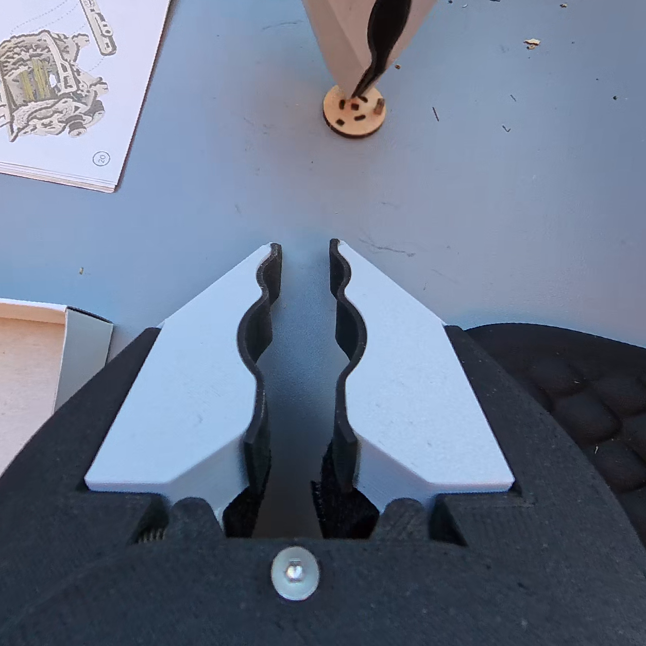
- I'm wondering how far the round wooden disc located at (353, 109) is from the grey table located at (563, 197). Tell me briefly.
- About 9.3 centimetres.
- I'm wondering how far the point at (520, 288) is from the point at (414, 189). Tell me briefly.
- About 5.5 centimetres.
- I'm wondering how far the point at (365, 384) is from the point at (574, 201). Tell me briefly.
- About 14.2 centimetres.
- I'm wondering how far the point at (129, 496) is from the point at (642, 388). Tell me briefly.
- About 15.1 centimetres.
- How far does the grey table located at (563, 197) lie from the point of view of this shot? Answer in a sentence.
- It's roughly 16.9 centimetres from the lens.
